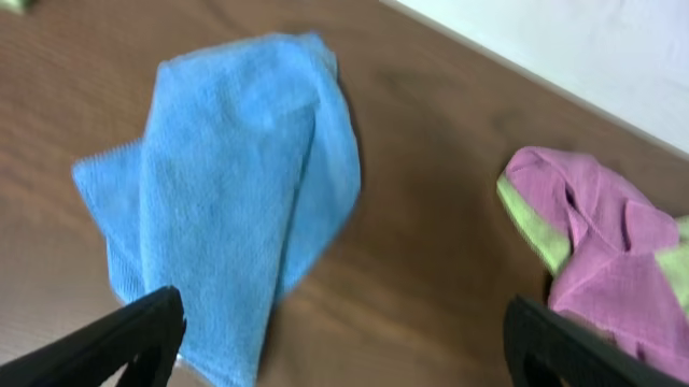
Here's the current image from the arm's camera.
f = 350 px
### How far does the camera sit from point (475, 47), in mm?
409 mm

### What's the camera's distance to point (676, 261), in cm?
32.8 cm

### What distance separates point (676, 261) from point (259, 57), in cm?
43.0 cm

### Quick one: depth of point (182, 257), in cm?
23.8 cm

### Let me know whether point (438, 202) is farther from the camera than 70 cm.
nope

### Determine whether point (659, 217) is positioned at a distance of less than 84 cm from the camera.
yep

